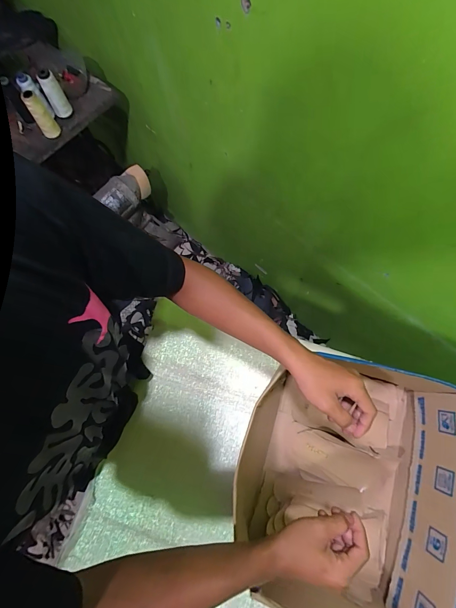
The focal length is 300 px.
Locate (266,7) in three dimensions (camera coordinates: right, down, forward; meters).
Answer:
(0.056, -0.437, 0.444)

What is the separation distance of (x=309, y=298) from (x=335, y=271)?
0.296 m

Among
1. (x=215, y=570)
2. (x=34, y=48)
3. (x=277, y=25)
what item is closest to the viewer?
(x=215, y=570)

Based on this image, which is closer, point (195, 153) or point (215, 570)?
point (215, 570)

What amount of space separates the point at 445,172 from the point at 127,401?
64.5 cm

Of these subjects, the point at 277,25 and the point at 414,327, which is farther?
the point at 414,327

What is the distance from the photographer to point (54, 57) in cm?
92.6

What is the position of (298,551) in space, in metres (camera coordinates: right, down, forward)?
(0.081, 0.288, 0.351)

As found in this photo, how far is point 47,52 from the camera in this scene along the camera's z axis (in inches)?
36.72

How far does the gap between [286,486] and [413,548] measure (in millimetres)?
204

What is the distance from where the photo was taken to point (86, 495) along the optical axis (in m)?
0.575

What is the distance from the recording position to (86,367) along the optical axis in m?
0.325

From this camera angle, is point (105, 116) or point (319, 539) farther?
point (105, 116)

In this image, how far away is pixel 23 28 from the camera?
0.933 m

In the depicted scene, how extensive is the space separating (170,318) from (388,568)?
0.605 m

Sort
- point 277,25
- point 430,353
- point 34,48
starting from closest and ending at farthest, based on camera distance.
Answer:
point 277,25 → point 430,353 → point 34,48

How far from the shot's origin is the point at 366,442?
22.24 inches

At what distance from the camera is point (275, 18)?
45.3 centimetres

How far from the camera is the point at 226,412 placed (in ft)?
2.023

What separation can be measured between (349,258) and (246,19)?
522 mm

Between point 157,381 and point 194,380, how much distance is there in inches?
2.99

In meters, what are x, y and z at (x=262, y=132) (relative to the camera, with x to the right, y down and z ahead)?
(0.078, -0.382, 0.674)

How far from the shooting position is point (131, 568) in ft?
1.145
